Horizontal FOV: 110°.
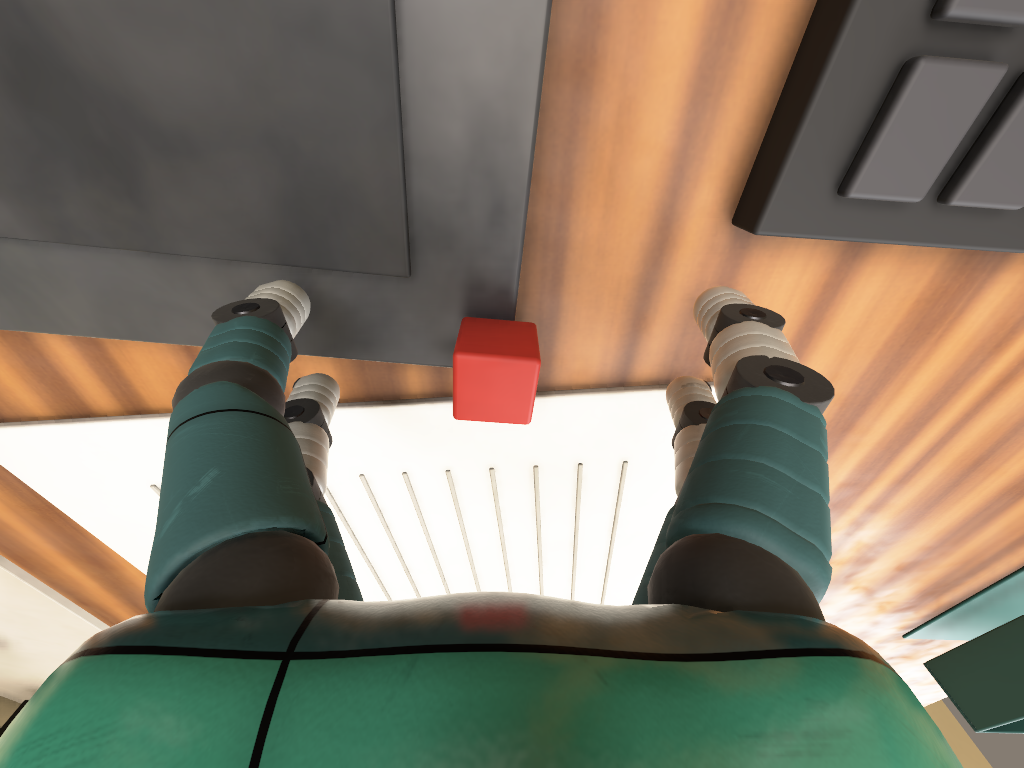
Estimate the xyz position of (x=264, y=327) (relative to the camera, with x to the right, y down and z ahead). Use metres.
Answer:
(-0.064, -0.015, 0.093)

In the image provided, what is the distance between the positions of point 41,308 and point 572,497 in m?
0.260

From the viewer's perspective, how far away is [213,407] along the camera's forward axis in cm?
6.2

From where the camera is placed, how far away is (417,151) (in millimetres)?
111

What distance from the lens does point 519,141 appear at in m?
0.110

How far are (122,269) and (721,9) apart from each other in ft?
0.712

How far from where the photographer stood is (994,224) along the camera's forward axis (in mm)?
124

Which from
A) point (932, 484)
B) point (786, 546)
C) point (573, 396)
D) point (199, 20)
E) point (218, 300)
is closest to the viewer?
point (786, 546)

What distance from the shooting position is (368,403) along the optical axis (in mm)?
188

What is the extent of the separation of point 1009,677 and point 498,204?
1.766ft

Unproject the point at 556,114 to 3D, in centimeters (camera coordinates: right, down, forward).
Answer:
(1.5, -9.0, 12.0)

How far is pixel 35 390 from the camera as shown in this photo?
0.611 feet

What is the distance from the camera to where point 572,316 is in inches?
6.41

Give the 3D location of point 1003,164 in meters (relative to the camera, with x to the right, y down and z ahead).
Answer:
(0.148, -0.066, 0.108)

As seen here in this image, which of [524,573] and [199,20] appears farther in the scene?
[524,573]

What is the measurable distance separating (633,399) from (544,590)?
206 millimetres

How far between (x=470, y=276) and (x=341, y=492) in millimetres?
169

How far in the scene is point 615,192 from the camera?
5.27 inches

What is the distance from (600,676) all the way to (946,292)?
23.2 cm

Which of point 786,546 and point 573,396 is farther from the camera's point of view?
point 573,396

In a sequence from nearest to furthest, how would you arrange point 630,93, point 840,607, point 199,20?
1. point 199,20
2. point 630,93
3. point 840,607

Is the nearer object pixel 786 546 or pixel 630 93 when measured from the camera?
pixel 786 546

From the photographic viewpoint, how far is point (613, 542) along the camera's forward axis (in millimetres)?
256
